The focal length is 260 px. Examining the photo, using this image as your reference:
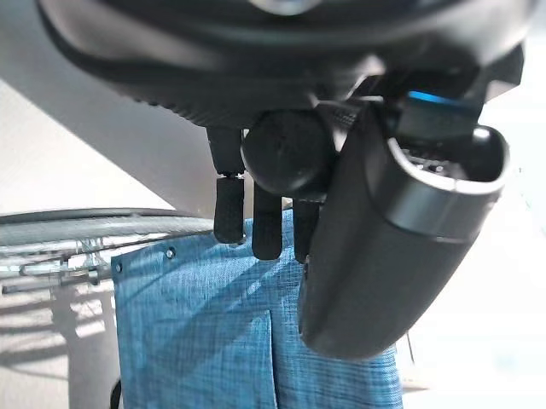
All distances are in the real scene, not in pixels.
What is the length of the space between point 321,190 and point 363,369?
0.137m

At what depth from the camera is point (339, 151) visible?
67 millimetres

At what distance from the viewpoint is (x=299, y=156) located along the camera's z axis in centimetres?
6.6

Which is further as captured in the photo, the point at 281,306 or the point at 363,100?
the point at 281,306

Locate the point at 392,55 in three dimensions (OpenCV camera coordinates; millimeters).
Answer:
(18, -27, 44)

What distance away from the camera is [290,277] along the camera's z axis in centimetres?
19.1

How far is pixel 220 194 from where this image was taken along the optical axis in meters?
0.136

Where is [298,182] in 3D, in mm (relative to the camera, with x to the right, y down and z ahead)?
(3, -8, 69)

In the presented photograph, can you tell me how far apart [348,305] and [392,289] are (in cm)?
1.2

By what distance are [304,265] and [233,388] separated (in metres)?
0.156

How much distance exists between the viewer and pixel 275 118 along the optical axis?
6.4 cm

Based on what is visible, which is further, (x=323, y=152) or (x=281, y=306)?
(x=281, y=306)

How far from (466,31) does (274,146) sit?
42mm

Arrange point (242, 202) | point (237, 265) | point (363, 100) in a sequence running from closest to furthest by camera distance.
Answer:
point (363, 100) < point (242, 202) < point (237, 265)

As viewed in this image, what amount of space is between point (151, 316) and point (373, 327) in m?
0.243

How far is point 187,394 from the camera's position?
216mm

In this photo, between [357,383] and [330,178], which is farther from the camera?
[357,383]

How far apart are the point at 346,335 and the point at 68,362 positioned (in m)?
0.758

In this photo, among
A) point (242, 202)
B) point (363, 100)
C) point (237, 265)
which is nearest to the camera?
point (363, 100)

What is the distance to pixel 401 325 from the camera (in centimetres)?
7.1

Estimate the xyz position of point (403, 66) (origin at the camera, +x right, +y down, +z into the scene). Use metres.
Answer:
(0.021, -0.026, 0.046)

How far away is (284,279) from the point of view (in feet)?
0.632

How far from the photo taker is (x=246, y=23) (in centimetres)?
4.0
